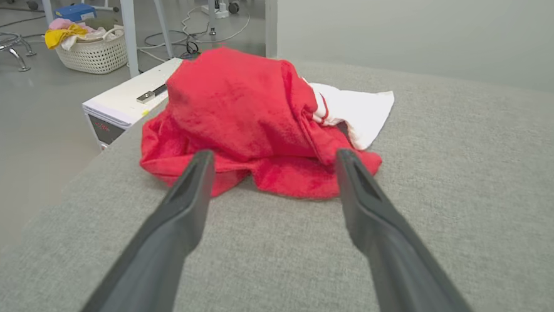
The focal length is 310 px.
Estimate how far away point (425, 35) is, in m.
0.609
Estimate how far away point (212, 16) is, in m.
1.623
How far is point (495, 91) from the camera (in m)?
0.376
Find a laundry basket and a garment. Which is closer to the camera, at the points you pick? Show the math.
Laundry basket: pixel (96, 49), depth ≈ 118.6 cm
Garment: pixel (243, 112), depth ≈ 23.5 cm
Depths: 23.5 < 118.6
Closer to the camera: garment
